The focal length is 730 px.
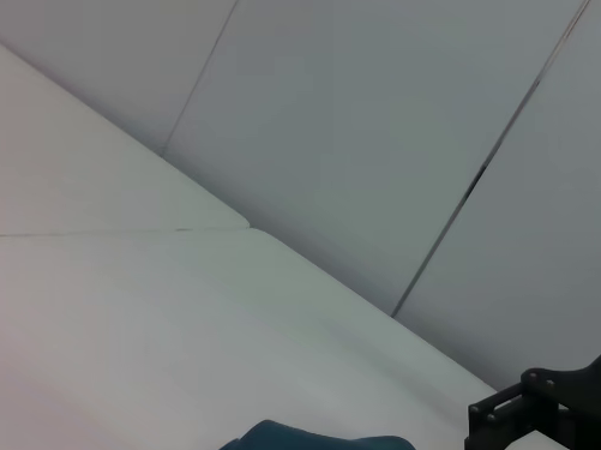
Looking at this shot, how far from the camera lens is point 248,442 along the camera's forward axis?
0.437 meters

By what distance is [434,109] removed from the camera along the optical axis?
0.860 m

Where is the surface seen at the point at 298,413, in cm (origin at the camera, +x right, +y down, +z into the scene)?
(-0.2, 13.4, 52.4)

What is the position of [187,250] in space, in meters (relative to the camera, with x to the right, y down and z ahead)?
(-0.110, 0.025, 0.716)

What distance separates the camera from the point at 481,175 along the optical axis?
0.845 meters

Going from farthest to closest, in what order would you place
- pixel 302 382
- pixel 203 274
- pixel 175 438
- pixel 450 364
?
1. pixel 450 364
2. pixel 203 274
3. pixel 302 382
4. pixel 175 438

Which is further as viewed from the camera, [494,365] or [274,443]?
[494,365]

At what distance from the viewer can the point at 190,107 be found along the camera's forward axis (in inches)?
38.91

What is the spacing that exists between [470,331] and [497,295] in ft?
0.174

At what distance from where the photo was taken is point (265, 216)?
95.3cm

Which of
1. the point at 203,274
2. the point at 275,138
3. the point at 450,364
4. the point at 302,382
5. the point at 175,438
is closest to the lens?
the point at 175,438

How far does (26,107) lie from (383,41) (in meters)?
0.433

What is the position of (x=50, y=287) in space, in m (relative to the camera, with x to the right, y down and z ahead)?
(-0.174, 0.043, 0.514)

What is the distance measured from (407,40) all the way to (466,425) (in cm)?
45.0

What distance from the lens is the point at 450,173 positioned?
85.7 centimetres

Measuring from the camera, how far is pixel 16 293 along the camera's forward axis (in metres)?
0.482

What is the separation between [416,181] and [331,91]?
0.512ft

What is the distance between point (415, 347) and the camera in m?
0.794

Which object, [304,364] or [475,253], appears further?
[475,253]

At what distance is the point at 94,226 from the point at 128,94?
0.417 metres

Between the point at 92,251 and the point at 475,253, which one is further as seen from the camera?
the point at 475,253

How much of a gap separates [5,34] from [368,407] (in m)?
0.833

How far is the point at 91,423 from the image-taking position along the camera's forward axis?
0.400 metres
